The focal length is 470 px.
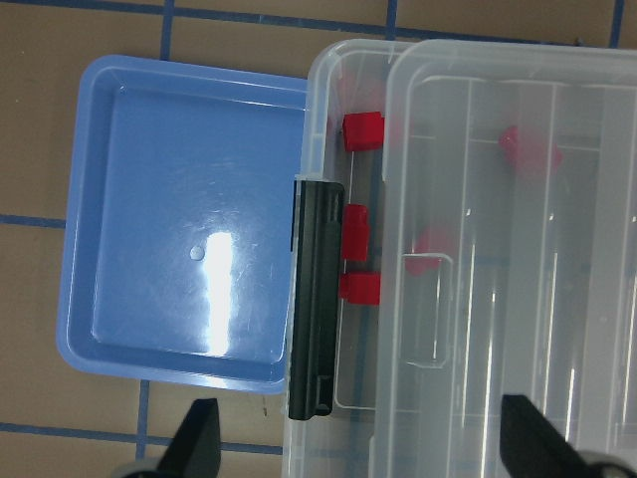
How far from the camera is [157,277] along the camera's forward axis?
502 millimetres

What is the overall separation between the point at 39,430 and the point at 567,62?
61.7cm

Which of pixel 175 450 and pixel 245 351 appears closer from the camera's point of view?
pixel 175 450

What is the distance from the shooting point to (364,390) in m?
0.510

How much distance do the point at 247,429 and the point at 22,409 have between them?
25.5cm

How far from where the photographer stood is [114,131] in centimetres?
48.7

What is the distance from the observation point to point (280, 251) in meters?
0.500

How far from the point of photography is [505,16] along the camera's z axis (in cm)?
48.0

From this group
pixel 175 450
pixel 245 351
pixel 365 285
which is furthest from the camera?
pixel 245 351

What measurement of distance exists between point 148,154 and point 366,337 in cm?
30.2

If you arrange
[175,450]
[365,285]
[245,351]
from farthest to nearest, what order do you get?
[245,351], [365,285], [175,450]

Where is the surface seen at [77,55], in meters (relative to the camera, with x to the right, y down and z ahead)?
(-0.259, -0.190, 0.482)

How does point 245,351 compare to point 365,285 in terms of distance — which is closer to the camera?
point 365,285

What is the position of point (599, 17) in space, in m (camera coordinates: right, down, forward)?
(0.283, -0.229, 0.480)

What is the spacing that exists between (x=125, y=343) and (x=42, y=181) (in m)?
0.194

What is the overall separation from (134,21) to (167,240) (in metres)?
0.228

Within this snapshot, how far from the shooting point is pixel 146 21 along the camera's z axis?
0.478 m

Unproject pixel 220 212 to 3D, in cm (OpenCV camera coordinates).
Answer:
(-11.3, -2.7, 49.7)

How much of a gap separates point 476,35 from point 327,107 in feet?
0.835

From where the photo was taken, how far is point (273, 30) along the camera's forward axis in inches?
18.90

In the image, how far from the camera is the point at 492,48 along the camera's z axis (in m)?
0.275

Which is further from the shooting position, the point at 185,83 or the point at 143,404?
the point at 143,404

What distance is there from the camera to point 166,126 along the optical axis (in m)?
0.487
